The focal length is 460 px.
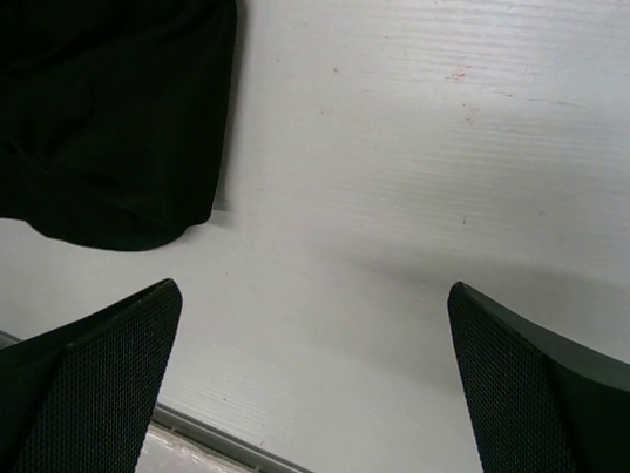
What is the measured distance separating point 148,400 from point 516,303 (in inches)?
7.44

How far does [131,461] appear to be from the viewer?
0.118m

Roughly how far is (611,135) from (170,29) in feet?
0.765

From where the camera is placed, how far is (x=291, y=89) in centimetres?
25.9

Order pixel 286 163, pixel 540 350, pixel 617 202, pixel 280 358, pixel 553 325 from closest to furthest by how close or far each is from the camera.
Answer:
pixel 540 350, pixel 617 202, pixel 553 325, pixel 286 163, pixel 280 358

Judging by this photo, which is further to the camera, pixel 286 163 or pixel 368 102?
pixel 286 163

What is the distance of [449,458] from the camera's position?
0.957 feet

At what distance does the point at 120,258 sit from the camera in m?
0.379

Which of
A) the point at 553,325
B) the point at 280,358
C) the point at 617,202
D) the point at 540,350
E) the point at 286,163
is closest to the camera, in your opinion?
the point at 540,350

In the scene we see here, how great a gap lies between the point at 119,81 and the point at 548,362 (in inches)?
11.69

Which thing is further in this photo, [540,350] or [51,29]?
[51,29]

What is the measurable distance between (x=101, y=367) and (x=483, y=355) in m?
0.090

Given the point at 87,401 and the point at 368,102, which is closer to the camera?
the point at 87,401

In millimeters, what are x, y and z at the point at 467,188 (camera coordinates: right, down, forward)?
(78, -24, 231)

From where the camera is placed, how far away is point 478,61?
21.0 cm

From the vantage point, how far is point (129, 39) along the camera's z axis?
278 mm

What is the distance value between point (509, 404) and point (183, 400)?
36.1cm

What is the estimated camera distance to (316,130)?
26.0 centimetres

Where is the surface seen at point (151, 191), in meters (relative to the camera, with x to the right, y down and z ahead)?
(-0.105, -0.029, 0.300)

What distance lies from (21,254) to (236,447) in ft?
0.901

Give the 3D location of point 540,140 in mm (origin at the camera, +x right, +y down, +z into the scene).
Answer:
(104, -45, 208)

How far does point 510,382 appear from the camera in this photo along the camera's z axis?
97 mm

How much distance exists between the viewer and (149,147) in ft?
0.957
